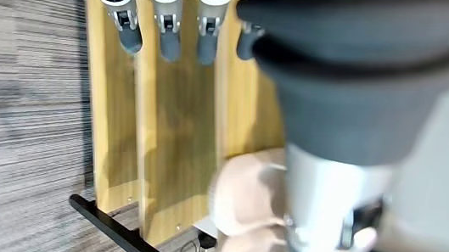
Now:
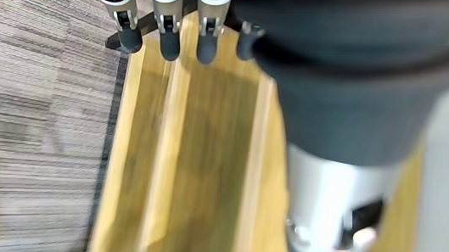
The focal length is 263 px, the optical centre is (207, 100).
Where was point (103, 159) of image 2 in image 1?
[85, 102]
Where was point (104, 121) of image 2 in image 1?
[76, 67]
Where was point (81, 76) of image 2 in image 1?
[40, 24]
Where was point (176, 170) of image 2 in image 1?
[160, 93]
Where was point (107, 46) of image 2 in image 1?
out of view
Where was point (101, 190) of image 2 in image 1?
[90, 130]
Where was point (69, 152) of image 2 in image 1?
[49, 100]
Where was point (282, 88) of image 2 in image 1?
on the gripper
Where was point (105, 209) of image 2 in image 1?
[99, 142]
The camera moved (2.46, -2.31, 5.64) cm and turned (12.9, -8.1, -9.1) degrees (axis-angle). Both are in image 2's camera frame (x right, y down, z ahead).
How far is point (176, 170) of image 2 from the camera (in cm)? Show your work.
Match in image 1: (160, 93)
Lens distortion: small
Without the rotation = (160, 93) rotated by (-12.9, 8.1, 9.1) degrees = (194, 148)
Shift in y = 148 - 170 = -22 px
Pixels from centre = 148 - 100 = 48 px
Depth = (focal length * move down - pixels from centre * move ahead) / shift = (263 * (-2.31) - 48 * 5.64) / (-22) = (-607.53 - 270.72) / (-22) = -878.25 / (-22) = 39.9 cm
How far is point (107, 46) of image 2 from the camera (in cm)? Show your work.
Match in image 1: out of view, so can't triangulate
Depth ≈ 60.6 cm
